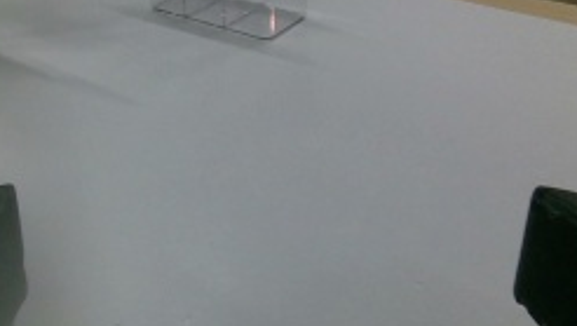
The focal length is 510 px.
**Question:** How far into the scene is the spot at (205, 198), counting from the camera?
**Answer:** About 250 mm.

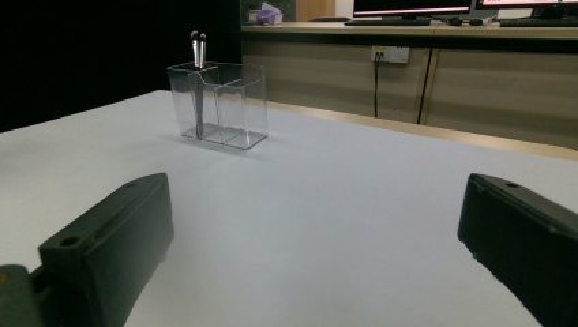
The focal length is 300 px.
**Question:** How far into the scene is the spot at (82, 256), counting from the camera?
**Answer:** About 56 mm.

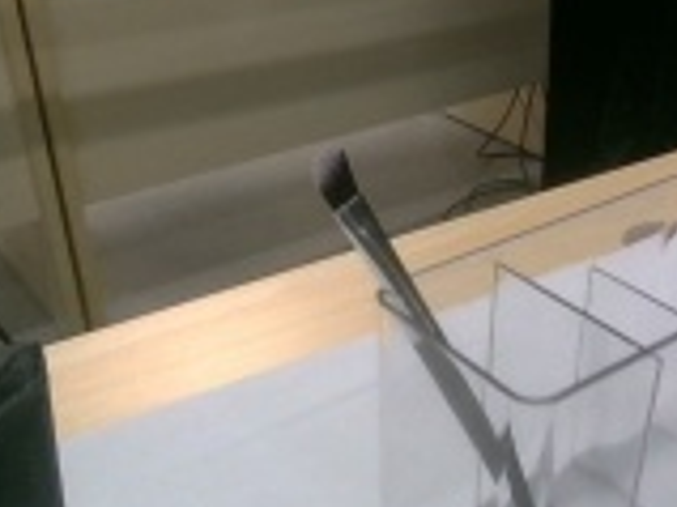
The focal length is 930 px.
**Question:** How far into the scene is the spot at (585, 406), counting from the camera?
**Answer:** About 203 mm.

